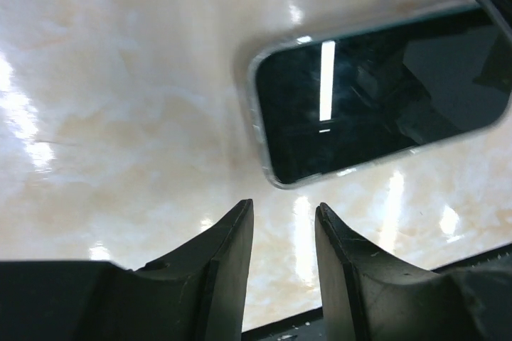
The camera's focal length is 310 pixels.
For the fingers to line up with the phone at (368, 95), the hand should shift 43mm to the right.
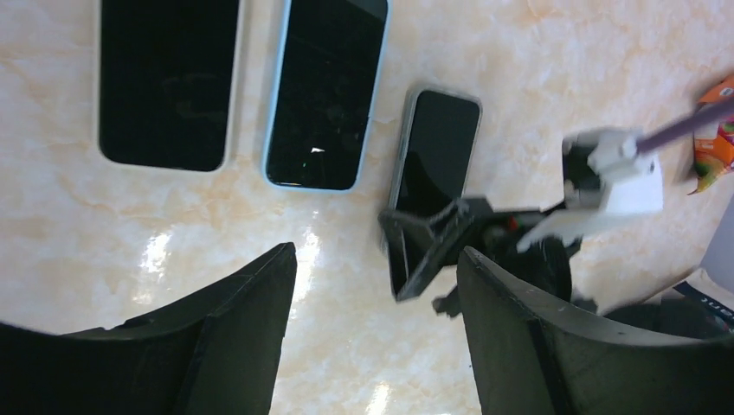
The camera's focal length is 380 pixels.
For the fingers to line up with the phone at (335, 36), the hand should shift 26mm to the left.
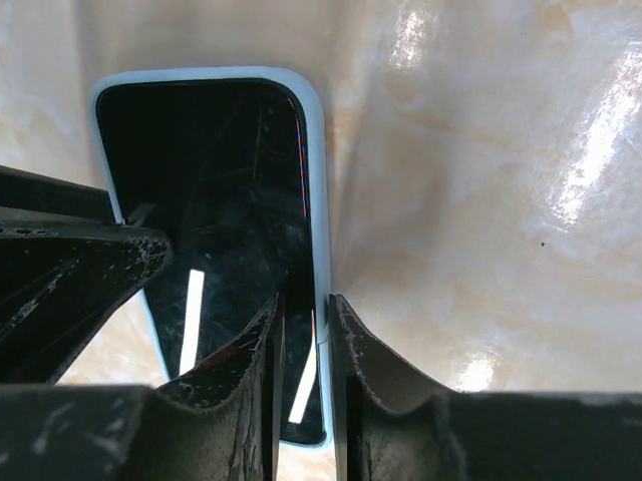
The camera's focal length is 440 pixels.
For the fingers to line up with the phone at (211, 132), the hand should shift 29mm to the left.
